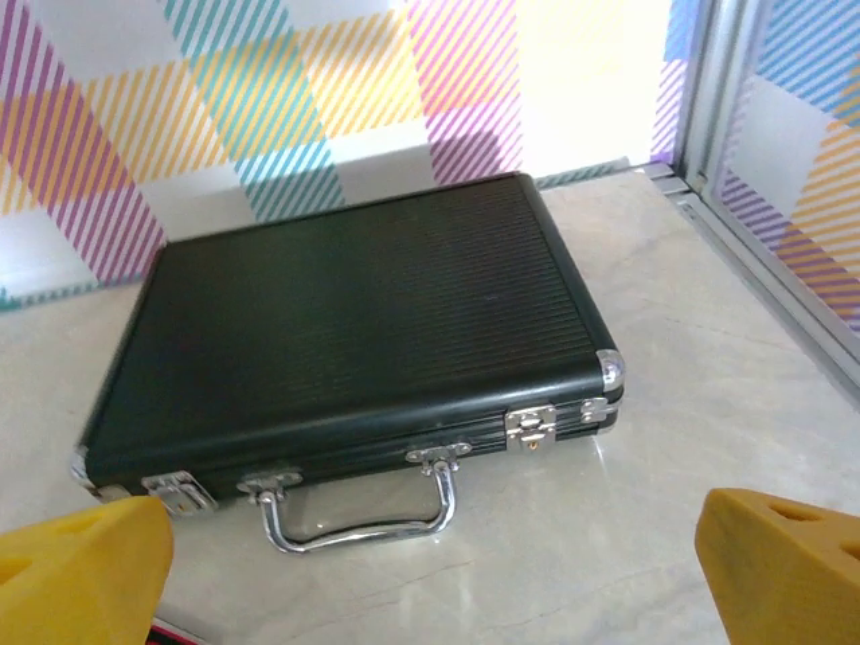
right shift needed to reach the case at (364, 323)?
No
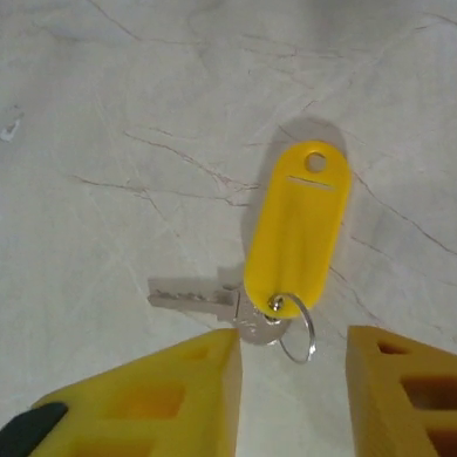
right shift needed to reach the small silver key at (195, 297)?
No
